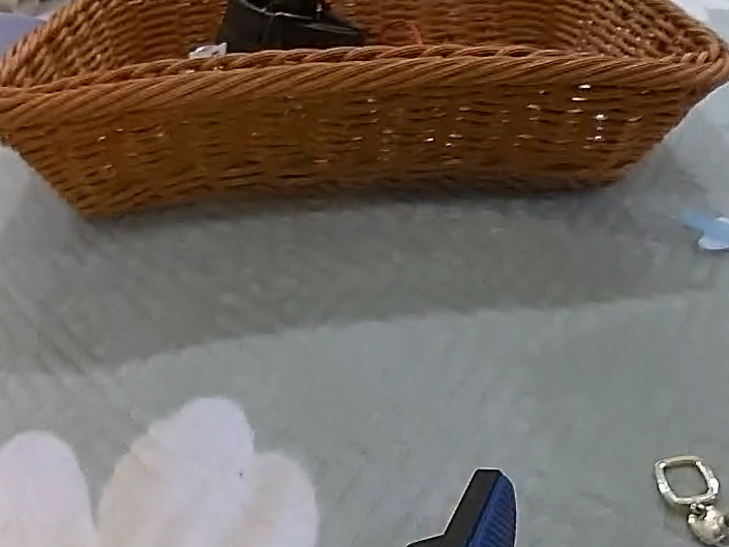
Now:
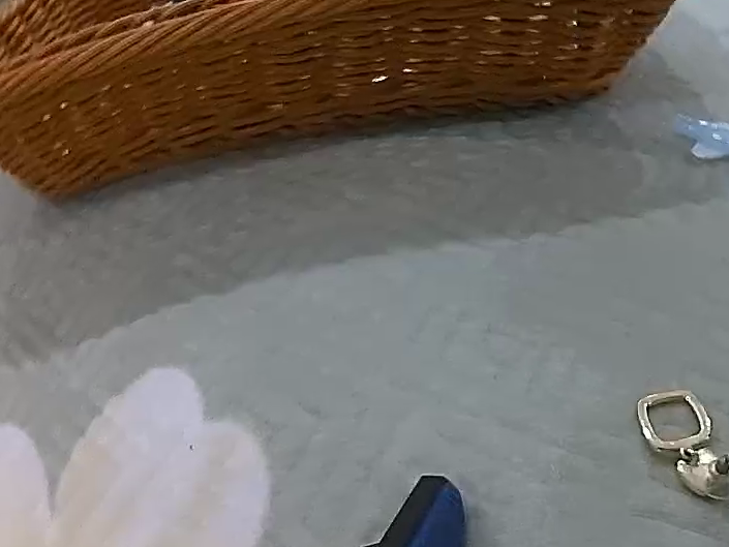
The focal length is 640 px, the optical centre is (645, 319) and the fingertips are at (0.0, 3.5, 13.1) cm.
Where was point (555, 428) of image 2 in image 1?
[581, 481]
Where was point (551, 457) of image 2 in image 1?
[578, 505]
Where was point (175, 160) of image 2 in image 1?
[217, 198]
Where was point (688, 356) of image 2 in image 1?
[695, 426]
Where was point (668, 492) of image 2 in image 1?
[680, 540]
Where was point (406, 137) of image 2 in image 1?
[442, 205]
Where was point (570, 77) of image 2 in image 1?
[592, 165]
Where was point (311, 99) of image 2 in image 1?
[356, 159]
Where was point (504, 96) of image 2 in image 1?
[531, 177]
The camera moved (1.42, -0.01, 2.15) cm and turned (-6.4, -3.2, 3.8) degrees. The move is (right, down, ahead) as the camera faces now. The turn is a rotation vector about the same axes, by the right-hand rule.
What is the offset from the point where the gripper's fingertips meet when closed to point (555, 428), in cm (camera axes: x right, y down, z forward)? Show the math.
Same point in image 1: (581, 481)
Lens distortion: small
Without the rotation = (581, 481) rotated by (6.4, 3.2, -3.8) degrees = (626, 409)
Shift in x = 626 - 555 = 71 px
Pixels from centre = 626 - 645 = -19 px
Depth = (focal length * move right - pixels from centre * move ahead) / shift = (640 * 1.42 - (-19) * 2.15) / 71 = (908.8 - (-40.85)) / 71 = 949.65 / 71 = 13.4 cm
Right of the camera = (x - centre x) * depth / focal length = (555 - 645) * 13.4 / 640 = -1.9 cm
Down from the camera = (y - centre y) * depth / focal length = (428 - 319) * 13.4 / 640 = 2.3 cm
From the fingertips = (right, down, depth) - fingertips = (-1.9, 2.3, 13.4) - (0.0, 3.5, 13.1) = (-1.9, -1.2, 0.3) cm
If I closed now, would that point be between the fingertips? maybe
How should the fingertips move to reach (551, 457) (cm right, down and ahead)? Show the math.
Same point in image 1: (578, 505)
Lens distortion: small
Without the rotation = (578, 505) rotated by (6.4, 3.2, -3.8) degrees = (625, 432)
Shift in x = 625 - 551 = 74 px
Pixels from centre = 625 - 645 = -20 px
Depth = (focal length * move right - pixels from centre * move ahead) / shift = (640 * 1.42 - (-20) * 2.15) / 74 = (908.8 - (-43)) / 74 = 951.8 / 74 = 12.9 cm
Right of the camera = (x - centre x) * depth / focal length = (551 - 645) * 12.9 / 640 = -1.9 cm
Down from the camera = (y - centre y) * depth / focal length = (457 - 319) * 12.9 / 640 = 2.8 cm
From the fingertips = (right, down, depth) - fingertips = (-1.9, 2.8, 12.9) - (0.0, 3.5, 13.1) = (-1.9, -0.7, -0.2) cm
If I closed now, would that point be between the fingertips? yes
